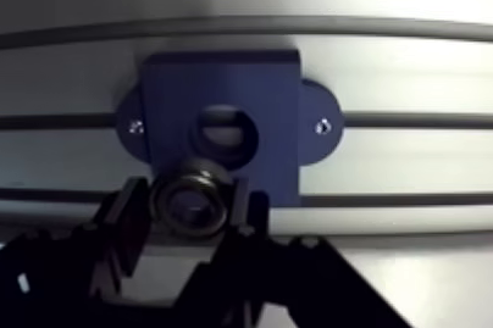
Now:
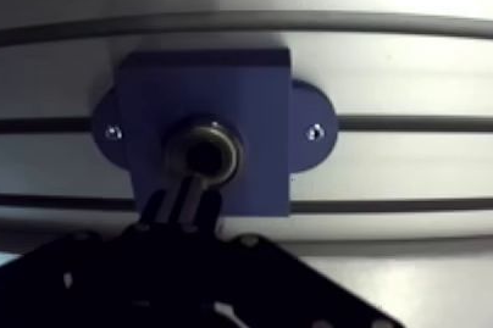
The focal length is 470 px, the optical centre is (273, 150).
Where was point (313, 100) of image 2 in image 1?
[320, 97]
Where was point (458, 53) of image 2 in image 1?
[454, 54]
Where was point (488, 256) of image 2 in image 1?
[489, 250]
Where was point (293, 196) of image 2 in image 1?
[303, 190]
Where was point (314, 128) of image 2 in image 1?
[321, 123]
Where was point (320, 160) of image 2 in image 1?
[327, 153]
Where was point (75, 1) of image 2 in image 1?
[103, 6]
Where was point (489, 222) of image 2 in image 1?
[489, 217]
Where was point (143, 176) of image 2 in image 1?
[164, 167]
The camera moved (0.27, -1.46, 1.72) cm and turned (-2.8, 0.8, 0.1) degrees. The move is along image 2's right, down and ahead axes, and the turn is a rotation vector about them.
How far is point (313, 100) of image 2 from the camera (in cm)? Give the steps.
Same point in image 1: (320, 97)
Lens distortion: small
Corrected for the turn = (320, 97) rotated by (2.8, -0.8, -0.1) degrees = (314, 74)
Disparity in y = 74 - 100 = -26 px
Pixels from centre = 74 - 150 = -76 px
Depth = (focal length · move down - pixels from centre · move ahead) / disparity = (470 · (-1.46) - (-76) · 1.72) / (-26) = (-686.2 - (-130.72)) / (-26) = -555.48 / (-26) = 21.4 cm
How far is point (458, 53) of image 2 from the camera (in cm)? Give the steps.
Same point in image 1: (454, 54)
Lens distortion: too large to triangulate
Depth ≈ 20.6 cm
